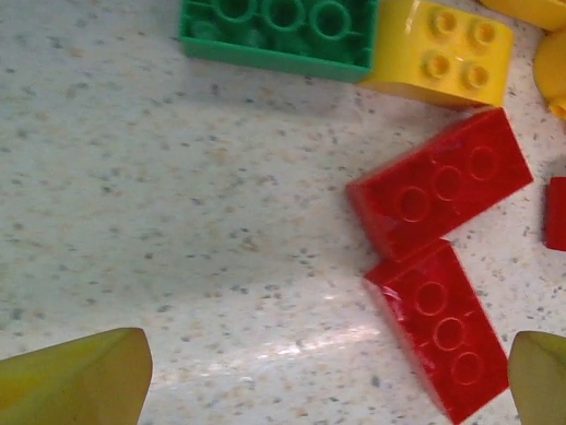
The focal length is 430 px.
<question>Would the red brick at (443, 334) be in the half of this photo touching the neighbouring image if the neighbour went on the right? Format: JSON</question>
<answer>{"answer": "yes"}</answer>
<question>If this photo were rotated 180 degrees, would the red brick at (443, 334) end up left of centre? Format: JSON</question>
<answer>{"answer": "yes"}</answer>
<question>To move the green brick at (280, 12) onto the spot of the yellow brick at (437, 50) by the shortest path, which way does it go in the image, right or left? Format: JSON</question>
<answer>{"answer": "right"}</answer>
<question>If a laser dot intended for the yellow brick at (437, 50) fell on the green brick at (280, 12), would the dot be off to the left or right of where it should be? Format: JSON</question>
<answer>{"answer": "left"}</answer>
